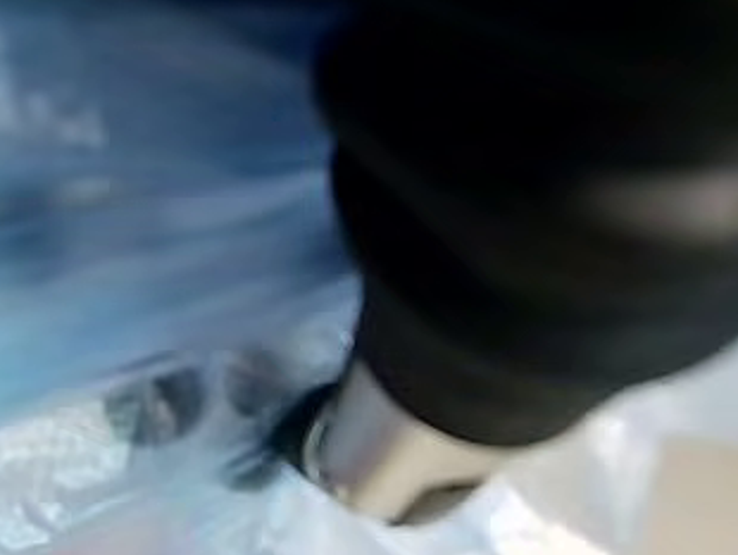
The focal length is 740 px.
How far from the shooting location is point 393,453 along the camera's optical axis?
11.5 cm

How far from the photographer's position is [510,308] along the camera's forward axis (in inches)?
3.24

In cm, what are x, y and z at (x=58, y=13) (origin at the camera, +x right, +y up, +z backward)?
(-4.2, 3.5, -10.0)

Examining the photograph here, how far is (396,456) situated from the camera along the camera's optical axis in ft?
0.379

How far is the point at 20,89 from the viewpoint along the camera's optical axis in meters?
0.105

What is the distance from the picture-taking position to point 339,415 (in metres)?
0.121

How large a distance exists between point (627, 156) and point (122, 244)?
7.8cm

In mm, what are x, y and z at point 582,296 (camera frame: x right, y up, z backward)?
(21, -2, -79)

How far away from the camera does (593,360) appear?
86mm

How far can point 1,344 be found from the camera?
116mm

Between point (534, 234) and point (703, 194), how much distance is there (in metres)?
0.014

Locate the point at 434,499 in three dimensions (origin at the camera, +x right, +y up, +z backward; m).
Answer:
(0.011, -0.038, -0.127)

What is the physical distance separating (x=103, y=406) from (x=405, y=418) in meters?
0.061

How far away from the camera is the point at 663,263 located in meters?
0.074

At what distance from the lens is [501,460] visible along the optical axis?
11.0cm

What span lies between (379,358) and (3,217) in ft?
0.201

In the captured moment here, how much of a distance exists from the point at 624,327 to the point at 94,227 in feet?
0.255
